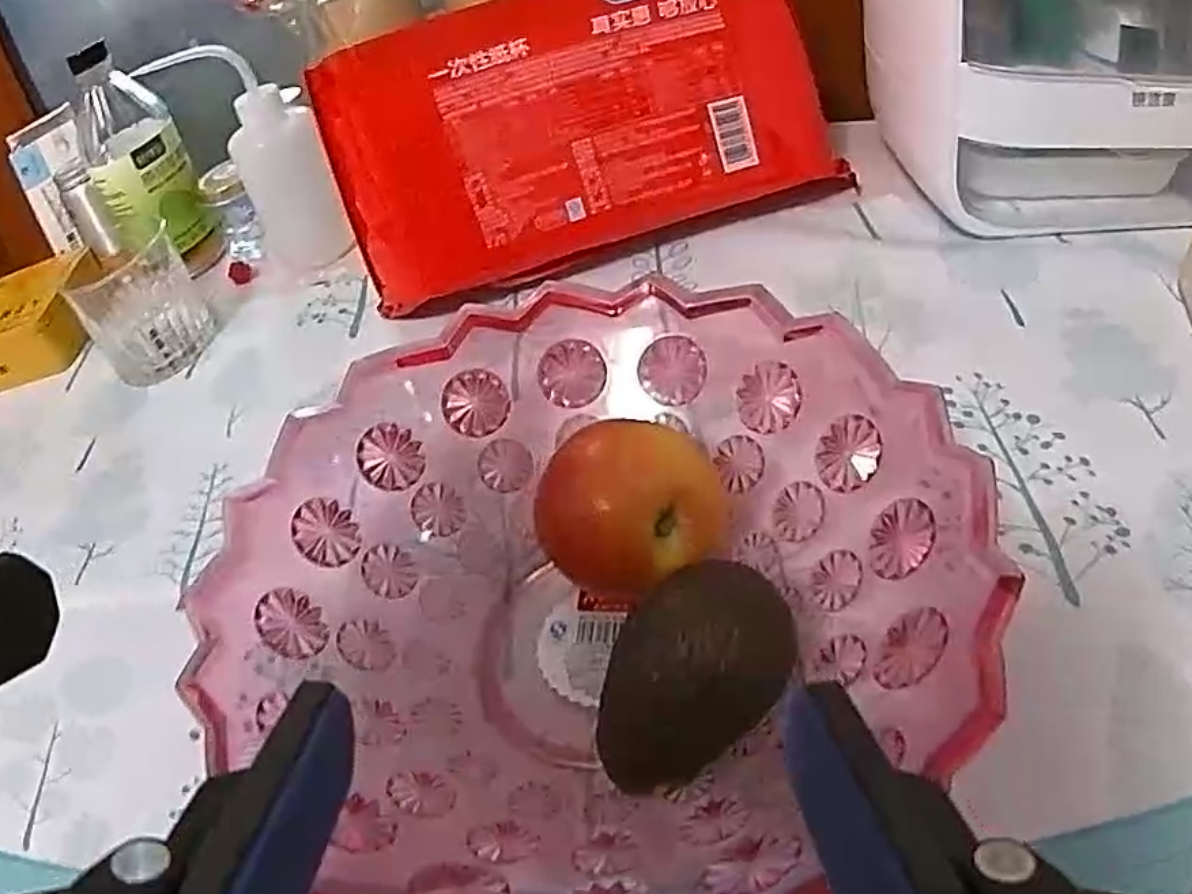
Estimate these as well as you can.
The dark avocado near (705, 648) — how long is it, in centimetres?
approx. 7.6 centimeters
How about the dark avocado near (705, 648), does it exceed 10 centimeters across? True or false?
false
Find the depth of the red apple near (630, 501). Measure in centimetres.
approx. 28.3 centimeters
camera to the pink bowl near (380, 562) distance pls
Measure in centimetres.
approx. 32.3 centimeters
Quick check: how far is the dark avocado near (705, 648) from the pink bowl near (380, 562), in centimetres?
approx. 14.2 centimeters
